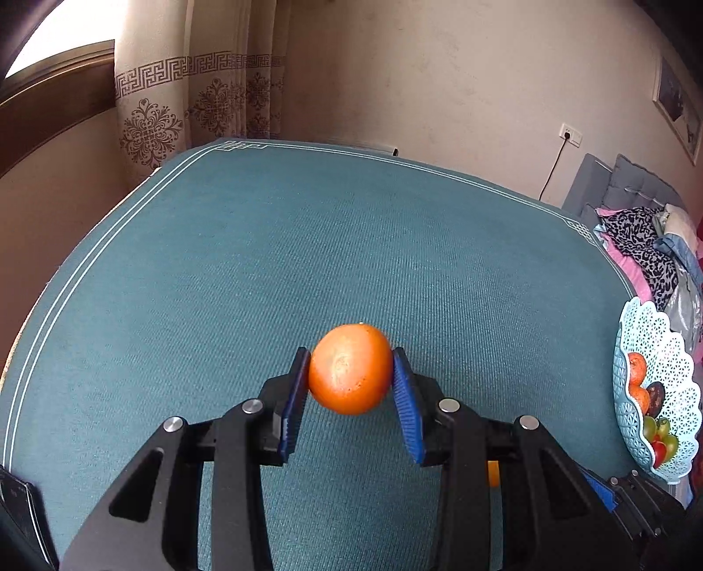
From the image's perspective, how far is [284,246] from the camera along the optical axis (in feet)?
0.72

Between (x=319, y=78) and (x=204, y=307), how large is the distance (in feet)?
4.20

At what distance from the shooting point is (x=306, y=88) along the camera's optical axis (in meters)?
1.02

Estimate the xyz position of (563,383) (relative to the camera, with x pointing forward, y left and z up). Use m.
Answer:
(0.165, -0.182, -0.081)

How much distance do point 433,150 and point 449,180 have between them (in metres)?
1.02

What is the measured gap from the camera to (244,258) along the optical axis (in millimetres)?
205

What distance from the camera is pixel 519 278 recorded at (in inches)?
9.62

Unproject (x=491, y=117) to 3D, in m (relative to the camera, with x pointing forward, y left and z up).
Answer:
(1.016, -0.715, 0.857)

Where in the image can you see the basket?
(650, 325)

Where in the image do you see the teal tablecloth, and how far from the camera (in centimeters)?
(264,263), 20.4 centimeters

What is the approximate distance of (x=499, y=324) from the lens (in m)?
0.20

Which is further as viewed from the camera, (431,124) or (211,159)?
(431,124)

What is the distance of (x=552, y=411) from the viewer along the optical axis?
148mm

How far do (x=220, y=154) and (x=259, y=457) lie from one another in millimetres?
398

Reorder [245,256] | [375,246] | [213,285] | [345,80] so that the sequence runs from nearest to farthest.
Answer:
[213,285], [245,256], [375,246], [345,80]

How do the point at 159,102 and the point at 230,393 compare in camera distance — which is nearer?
the point at 230,393

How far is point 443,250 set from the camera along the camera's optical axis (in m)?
0.25

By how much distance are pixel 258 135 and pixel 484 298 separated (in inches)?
37.92

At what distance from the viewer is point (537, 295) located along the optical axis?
0.23 meters
